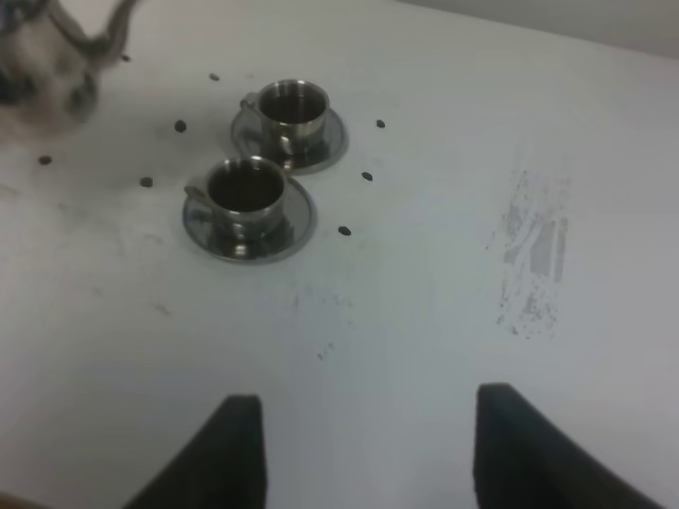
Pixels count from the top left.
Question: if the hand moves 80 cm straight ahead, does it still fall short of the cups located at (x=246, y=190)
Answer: No.

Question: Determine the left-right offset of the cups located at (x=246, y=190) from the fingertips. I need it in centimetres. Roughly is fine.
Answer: left: 7

